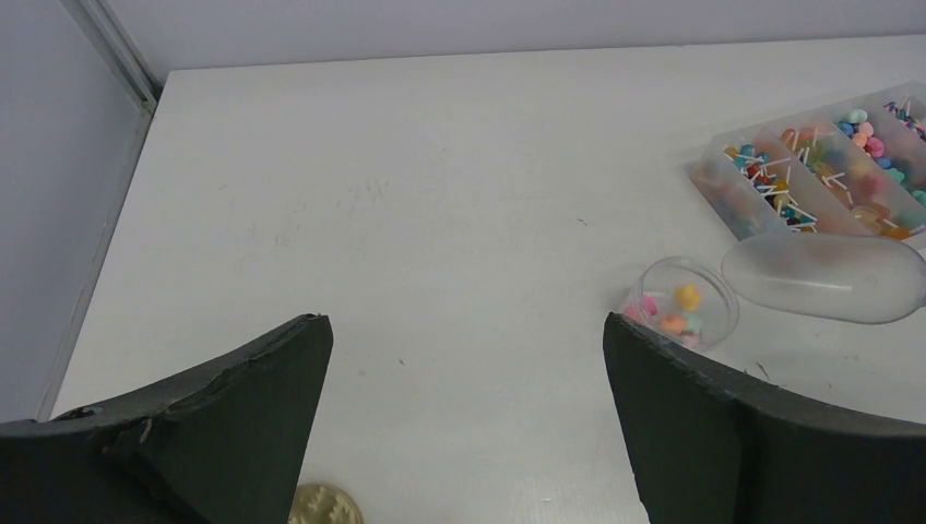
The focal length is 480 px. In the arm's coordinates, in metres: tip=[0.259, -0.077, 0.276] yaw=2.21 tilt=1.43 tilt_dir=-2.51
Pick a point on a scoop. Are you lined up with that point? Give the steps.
Scoop: at (840, 277)
Going straight down, the gripper lands at: (457, 462)
Offset right in the picture ≈ 0.246 m
Offset up in the picture ≈ 0.089 m
Picture right, in the arm's axes = (cos(yaw), sin(yaw)) = (cos(2.21), sin(2.21)) = (-0.597, 0.803)
Picture up, in the arm's axes = (-sin(yaw), cos(yaw)) = (-0.803, -0.597)
Move = offset right × picture right + offset up × picture up = 0.246 × (-0.597, 0.803) + 0.089 × (-0.803, -0.597) = (-0.218, 0.144) m
Goal = tip + move = (0.259, -0.077) + (-0.218, 0.144) = (0.041, 0.067) m
Distance to move = √((-0.218)² + 0.144²) = 0.261 m
Lined up (within 0.02 m)? 0.261 ≥ 0.02, so no
